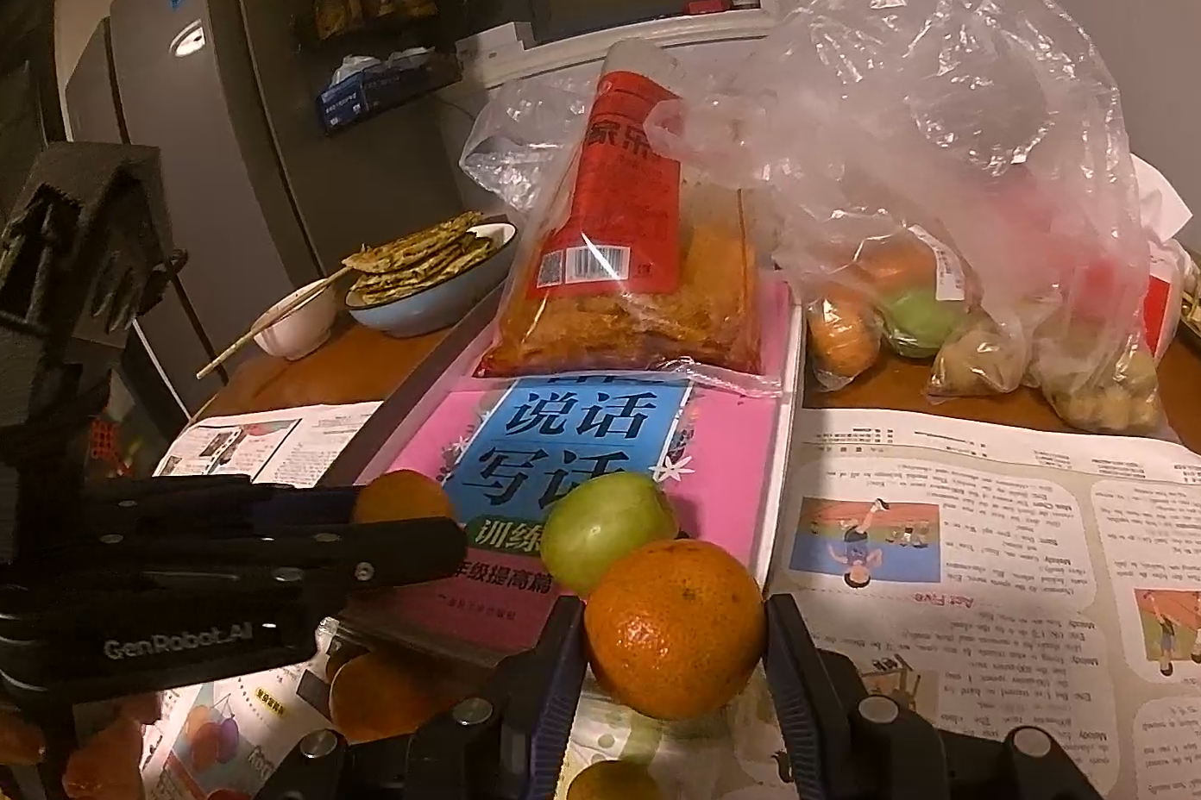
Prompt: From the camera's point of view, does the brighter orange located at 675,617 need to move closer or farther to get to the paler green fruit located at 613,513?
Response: Farther

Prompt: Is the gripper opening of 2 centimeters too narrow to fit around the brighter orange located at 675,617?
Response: Yep

